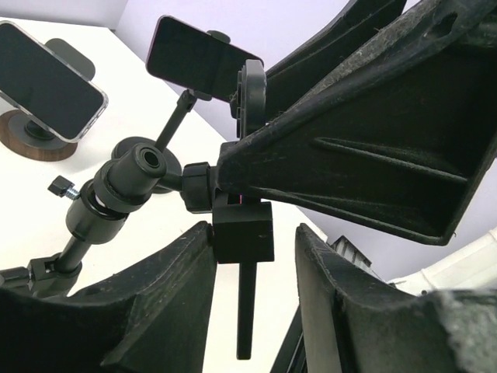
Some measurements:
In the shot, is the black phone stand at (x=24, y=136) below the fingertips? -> No.
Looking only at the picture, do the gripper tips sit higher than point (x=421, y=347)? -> Yes.
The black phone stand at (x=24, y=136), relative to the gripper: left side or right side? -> Left, no doubt.
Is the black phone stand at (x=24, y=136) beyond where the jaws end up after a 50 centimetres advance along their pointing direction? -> No.
